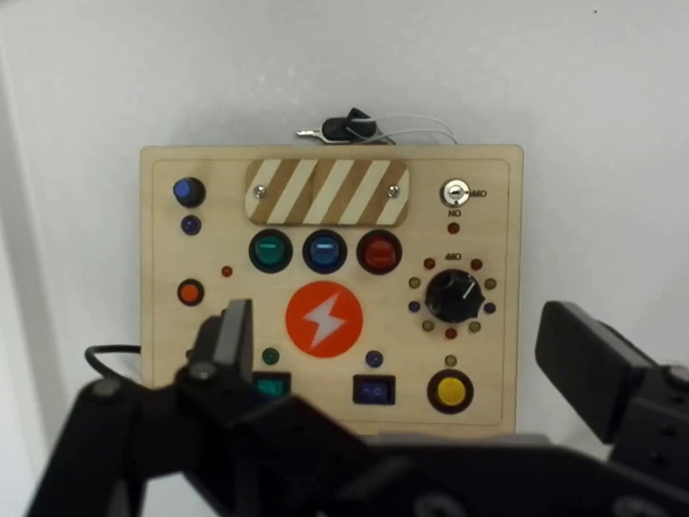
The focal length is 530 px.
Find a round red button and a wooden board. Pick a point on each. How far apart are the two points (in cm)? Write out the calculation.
Round red button: pixel (378, 252), depth ≈ 26.1 cm
Wooden board: pixel (387, 308), depth ≈ 26.9 cm
Offset across the image ≈ 2.9 cm
Depth offset = 26.9 − 26.1 = 0.8 cm
Distance = √(offset across the image² + depth offset²) = √(2.9² + 0.8²) = 3.0 cm
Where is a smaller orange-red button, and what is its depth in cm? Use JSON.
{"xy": [189, 291], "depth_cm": 27.4}
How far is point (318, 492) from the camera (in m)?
0.080
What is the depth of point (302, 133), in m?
0.298
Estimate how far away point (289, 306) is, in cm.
27.2
